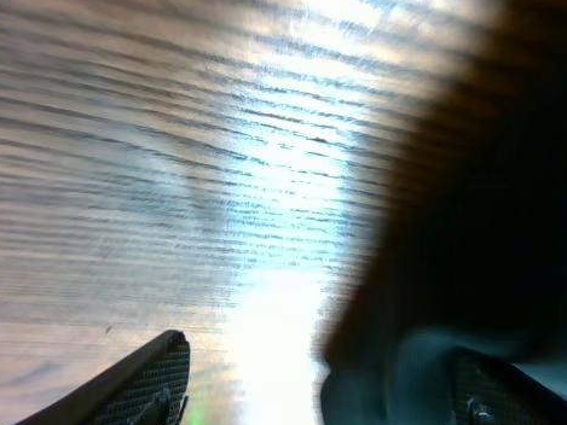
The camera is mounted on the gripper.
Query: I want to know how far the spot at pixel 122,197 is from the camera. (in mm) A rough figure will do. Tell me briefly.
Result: Roughly 99 mm.
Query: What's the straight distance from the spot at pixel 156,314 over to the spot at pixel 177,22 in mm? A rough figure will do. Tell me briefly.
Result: They're about 95 mm apart.
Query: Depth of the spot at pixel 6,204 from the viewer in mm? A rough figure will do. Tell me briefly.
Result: I'd say 100 mm.
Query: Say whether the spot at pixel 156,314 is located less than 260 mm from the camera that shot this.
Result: Yes.
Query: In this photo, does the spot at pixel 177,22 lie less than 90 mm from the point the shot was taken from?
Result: Yes.
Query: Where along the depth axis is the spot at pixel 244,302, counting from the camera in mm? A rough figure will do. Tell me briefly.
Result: Around 131 mm.
